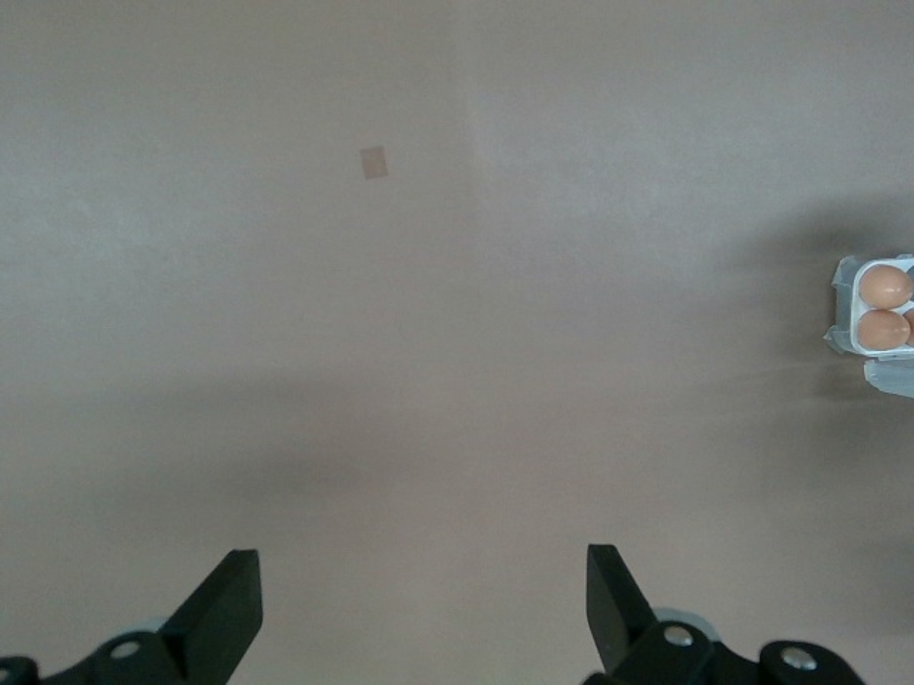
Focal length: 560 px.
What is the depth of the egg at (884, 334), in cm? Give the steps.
True span ≈ 4.0 cm
Opposite edges: (884, 310), (884, 350)
Apparent span = 350 − 310 = 40 px
Depth = focal length × true span ÷ apparent span = 560 × 4.0 ÷ 40 = 56.0 cm
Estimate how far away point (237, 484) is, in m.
0.601
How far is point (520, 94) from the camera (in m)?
0.548
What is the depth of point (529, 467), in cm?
60.6
